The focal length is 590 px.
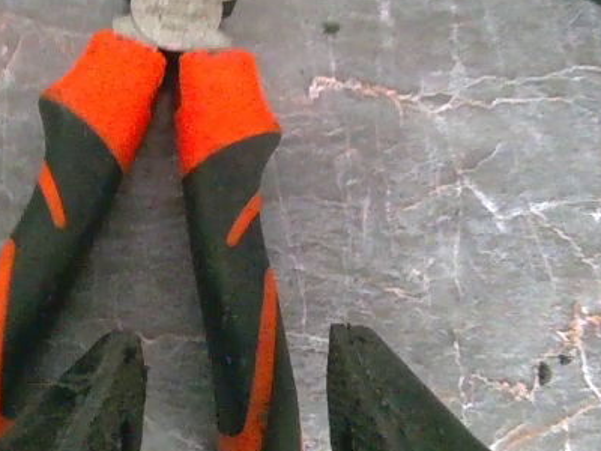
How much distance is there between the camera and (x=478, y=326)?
13.4 centimetres

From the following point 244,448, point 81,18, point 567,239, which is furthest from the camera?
point 567,239

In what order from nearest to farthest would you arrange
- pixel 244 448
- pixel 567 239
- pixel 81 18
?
pixel 244 448 → pixel 81 18 → pixel 567 239

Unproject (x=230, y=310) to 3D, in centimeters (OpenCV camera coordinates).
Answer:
(-1.1, 1.3, 9.4)

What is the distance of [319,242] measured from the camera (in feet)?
0.42

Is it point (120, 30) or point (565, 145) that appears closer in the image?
point (120, 30)

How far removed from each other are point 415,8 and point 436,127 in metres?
0.03

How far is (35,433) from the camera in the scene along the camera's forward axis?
64 mm

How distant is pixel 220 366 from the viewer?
0.312 feet

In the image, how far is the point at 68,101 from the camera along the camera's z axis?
97 millimetres

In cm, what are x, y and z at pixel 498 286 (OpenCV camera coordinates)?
(4.4, 1.3, 13.7)

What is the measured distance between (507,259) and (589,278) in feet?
0.07

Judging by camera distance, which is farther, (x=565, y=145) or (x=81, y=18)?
(x=565, y=145)

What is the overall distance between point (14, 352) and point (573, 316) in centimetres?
11.8

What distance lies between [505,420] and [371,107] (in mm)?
73

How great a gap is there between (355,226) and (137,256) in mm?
47

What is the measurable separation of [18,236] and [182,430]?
0.05 meters

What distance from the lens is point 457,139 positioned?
13.9 cm

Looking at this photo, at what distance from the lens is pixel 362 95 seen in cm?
13.4

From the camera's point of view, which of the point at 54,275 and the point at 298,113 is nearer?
the point at 54,275

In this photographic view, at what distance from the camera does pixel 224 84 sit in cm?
10.2

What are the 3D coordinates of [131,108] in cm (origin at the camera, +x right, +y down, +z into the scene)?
(-3.1, -2.1, 10.2)

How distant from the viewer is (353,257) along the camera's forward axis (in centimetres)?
12.9
